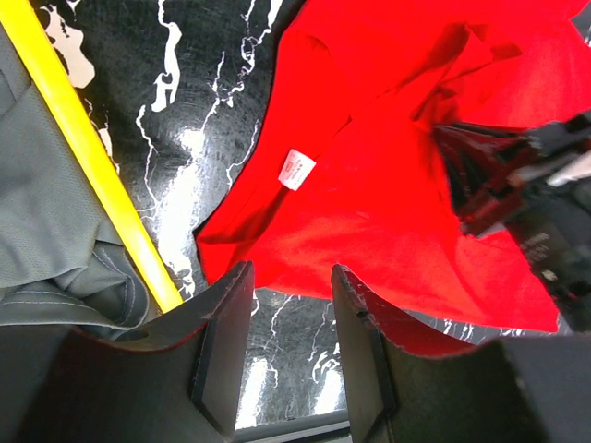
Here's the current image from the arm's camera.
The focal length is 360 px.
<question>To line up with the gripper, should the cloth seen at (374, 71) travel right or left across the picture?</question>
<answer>left</answer>
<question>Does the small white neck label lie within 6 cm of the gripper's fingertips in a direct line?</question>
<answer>no</answer>
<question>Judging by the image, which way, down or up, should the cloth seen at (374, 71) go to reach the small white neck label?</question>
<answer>down</answer>
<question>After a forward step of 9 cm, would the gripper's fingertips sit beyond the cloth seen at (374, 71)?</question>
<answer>no</answer>
